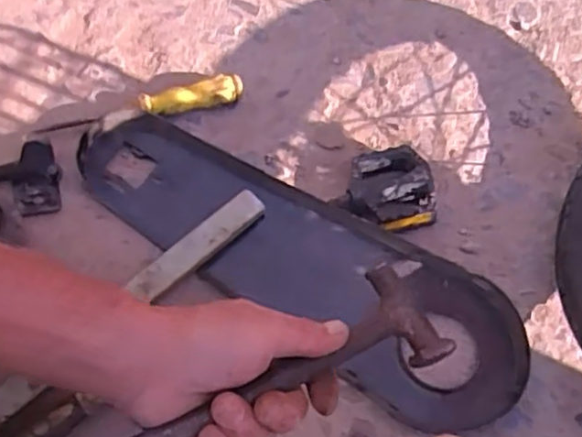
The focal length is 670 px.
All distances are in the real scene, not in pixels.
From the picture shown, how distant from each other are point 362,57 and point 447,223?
0.21 metres

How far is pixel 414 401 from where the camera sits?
1.884 ft

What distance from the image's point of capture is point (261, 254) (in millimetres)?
636

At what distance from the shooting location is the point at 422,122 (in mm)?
706

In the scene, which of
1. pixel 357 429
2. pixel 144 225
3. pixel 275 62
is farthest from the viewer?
pixel 275 62

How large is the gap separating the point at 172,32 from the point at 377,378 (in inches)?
16.64

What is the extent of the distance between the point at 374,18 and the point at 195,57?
20.5 centimetres

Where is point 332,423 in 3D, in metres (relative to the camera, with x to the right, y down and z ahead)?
(0.034, 0.170, 0.560)

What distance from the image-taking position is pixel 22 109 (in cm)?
66.2

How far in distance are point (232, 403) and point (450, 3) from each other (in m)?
0.57

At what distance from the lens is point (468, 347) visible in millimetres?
603

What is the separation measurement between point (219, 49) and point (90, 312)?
433mm

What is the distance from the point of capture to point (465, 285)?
618 millimetres

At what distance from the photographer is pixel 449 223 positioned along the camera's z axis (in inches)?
25.72

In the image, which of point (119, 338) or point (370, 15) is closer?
point (119, 338)

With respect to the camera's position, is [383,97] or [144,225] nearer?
[144,225]

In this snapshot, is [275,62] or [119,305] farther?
[275,62]

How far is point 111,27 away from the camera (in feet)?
2.37

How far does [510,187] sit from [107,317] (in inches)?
18.07

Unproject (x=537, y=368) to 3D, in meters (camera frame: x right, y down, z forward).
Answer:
(0.215, 0.131, 0.592)

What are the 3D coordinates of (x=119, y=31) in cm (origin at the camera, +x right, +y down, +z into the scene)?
(-18.6, -20.2, 72.2)

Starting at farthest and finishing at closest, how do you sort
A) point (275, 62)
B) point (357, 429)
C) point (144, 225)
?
point (275, 62)
point (144, 225)
point (357, 429)

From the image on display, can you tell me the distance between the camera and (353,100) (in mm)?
712
